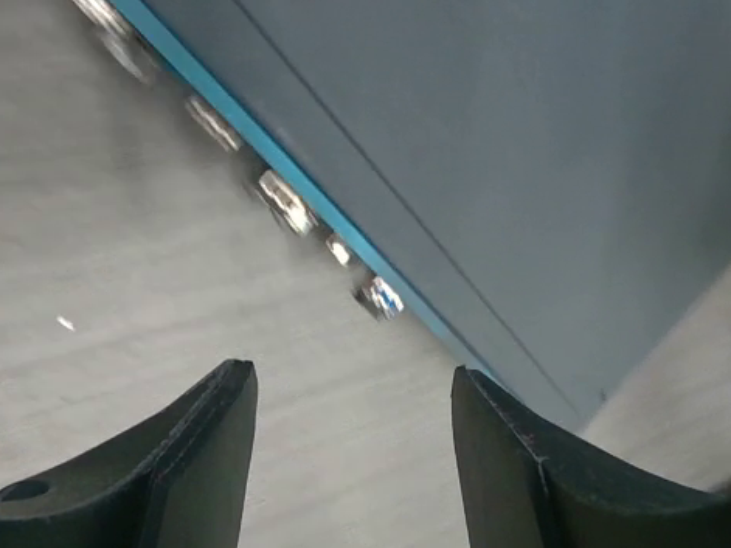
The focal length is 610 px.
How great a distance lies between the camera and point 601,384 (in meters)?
0.280

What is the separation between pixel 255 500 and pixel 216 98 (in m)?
0.186

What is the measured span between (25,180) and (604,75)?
0.186 metres

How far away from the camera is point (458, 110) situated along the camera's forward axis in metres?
0.185

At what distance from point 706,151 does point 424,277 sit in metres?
0.138

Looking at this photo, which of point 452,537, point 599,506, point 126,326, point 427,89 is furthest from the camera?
point 452,537

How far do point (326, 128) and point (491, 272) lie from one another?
8.5cm

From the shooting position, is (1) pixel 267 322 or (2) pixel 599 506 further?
(1) pixel 267 322

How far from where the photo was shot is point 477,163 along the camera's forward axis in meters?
0.196

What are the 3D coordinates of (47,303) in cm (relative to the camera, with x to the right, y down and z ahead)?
(-10.1, 0.9, 19.3)

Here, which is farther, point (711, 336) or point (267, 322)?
point (711, 336)

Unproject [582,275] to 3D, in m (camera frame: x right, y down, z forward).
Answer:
(0.087, 0.001, 0.243)

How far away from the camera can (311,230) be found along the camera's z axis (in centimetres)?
22.6

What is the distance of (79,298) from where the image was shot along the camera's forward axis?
197mm

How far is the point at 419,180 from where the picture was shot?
0.617 ft

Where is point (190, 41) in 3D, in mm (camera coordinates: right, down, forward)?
(-41, -54, 143)

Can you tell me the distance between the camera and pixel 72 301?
19.6 cm

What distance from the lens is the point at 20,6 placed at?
161 mm

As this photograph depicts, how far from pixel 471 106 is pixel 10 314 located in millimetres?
156

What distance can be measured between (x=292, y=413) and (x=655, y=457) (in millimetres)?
305

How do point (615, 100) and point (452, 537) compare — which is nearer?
point (615, 100)

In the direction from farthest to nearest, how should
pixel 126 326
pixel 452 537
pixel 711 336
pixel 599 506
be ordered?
pixel 711 336, pixel 452 537, pixel 126 326, pixel 599 506

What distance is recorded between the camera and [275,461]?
0.866 ft
